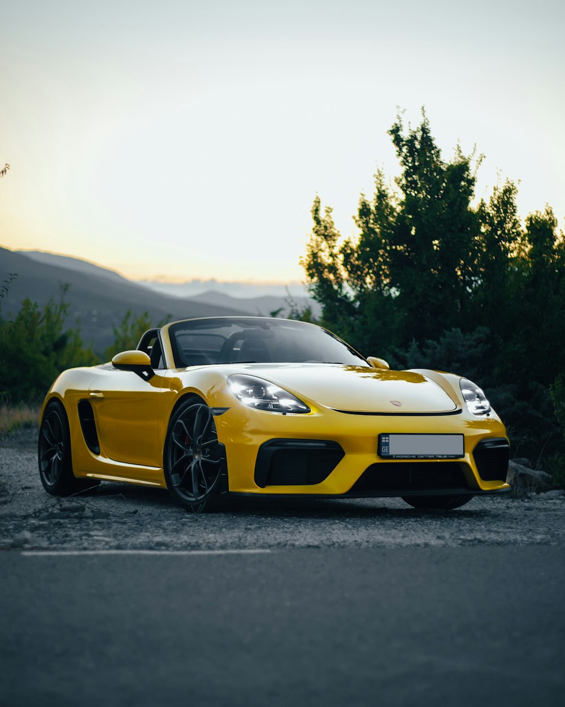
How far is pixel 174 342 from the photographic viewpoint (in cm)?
716

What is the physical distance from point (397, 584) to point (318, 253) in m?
14.5

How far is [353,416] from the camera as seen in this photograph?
18.9 feet

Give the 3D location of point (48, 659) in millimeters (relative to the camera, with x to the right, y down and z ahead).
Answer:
(-694, 908, 2797)

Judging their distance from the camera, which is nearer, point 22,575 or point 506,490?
point 22,575

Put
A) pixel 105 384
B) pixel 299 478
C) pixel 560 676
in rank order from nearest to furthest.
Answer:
pixel 560 676
pixel 299 478
pixel 105 384

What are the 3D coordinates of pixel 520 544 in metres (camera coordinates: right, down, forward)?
(1.23, 0.99, 4.87)

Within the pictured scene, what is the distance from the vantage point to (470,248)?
15.3 metres

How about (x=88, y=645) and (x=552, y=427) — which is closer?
(x=88, y=645)

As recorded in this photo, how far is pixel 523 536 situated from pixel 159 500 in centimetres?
302

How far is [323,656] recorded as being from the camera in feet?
9.32

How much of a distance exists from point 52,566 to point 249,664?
1.65 m

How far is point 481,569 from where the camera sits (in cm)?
417

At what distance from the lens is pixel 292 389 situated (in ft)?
19.4

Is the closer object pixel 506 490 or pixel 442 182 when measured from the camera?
pixel 506 490

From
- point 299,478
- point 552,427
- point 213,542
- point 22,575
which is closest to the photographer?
point 22,575

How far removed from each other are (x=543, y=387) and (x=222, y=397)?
30.3 ft

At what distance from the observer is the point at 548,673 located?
271cm

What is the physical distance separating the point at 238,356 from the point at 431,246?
29.7 feet

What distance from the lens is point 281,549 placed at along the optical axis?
15.0ft

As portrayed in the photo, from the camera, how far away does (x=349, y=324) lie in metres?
16.9

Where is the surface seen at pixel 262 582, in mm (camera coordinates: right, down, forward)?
(-82, 934, 3850)

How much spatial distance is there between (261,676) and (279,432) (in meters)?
3.04
